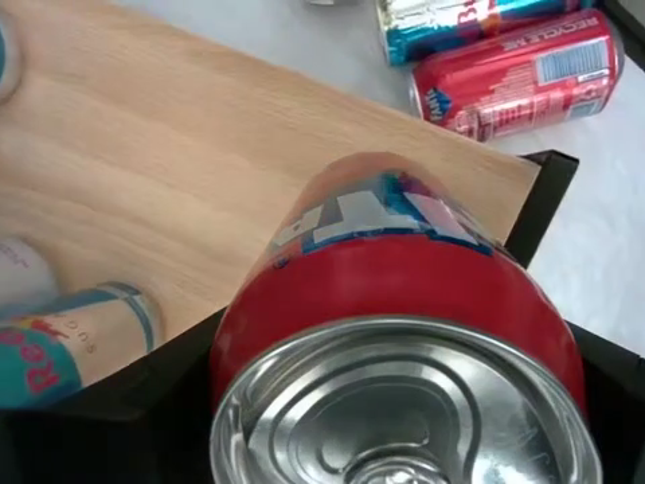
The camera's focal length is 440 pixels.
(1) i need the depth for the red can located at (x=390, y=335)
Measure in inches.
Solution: 2.5 in
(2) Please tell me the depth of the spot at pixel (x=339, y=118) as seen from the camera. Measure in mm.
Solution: 204 mm
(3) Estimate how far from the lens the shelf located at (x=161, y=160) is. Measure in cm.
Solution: 22.2 cm
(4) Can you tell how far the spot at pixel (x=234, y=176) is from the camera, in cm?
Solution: 21.7 cm
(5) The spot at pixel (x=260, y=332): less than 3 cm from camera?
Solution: no
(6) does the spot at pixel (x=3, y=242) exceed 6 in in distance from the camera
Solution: yes
